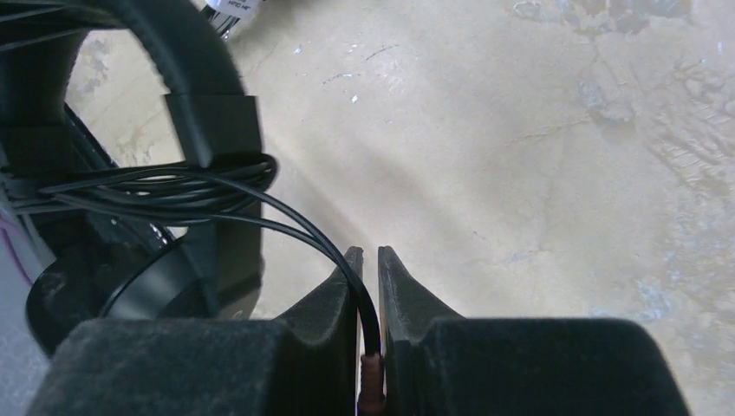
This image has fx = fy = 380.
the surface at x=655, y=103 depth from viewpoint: 265 mm
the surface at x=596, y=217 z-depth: 280 mm
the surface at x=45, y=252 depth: 191 mm
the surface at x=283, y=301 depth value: 360 mm
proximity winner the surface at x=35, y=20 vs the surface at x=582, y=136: the surface at x=35, y=20
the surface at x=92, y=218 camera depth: 208 mm
